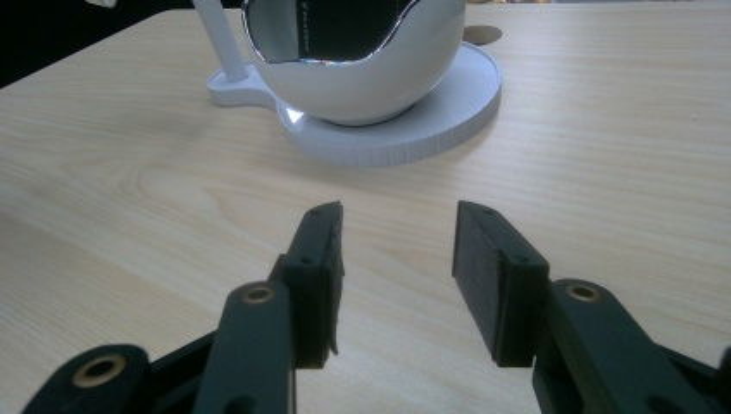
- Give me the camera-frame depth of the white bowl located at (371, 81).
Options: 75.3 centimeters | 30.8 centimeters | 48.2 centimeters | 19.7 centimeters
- 19.7 centimeters
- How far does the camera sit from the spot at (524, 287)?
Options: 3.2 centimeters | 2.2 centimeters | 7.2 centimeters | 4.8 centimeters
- 7.2 centimeters
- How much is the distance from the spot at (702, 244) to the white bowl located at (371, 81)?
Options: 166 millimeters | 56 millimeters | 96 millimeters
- 166 millimeters
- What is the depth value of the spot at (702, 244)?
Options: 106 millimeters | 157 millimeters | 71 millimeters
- 157 millimeters
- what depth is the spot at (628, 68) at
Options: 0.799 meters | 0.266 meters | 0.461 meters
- 0.266 meters
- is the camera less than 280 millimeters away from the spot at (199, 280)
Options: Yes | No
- Yes
